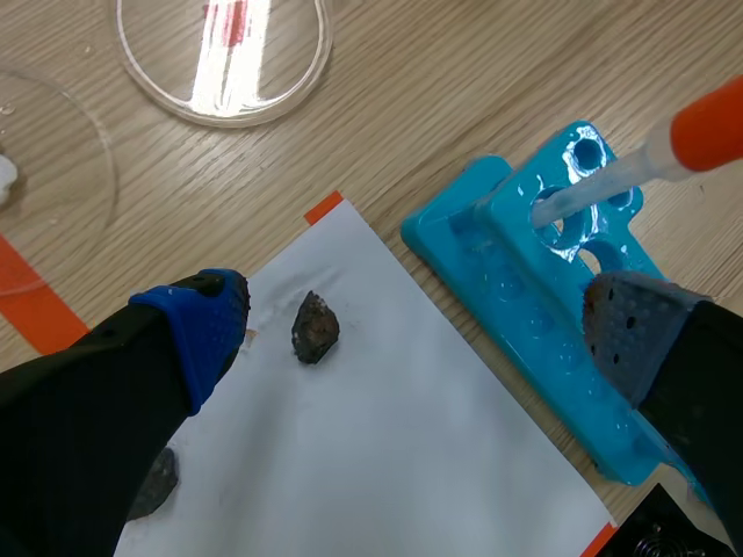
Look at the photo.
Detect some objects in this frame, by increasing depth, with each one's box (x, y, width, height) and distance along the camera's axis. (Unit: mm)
plastic pipette: [532, 75, 211, 154]; 75 mm
dark brown rock: [128, 448, 51, 73]; 173 mm
orange tape strip: [0, 237, 88, 118]; 179 mm
dark brown rock: [291, 291, 49, 73]; 180 mm
clear petri dish: [0, 68, 117, 228]; 182 mm
clear petri dish: [109, 0, 223, 128]; 198 mm
orange tape strip: [304, 190, 40, 35]; 202 mm
white paper sheet: [116, 202, 495, 355]; 204 mm
blue test tube rack: [402, 122, 292, 363]; 206 mm

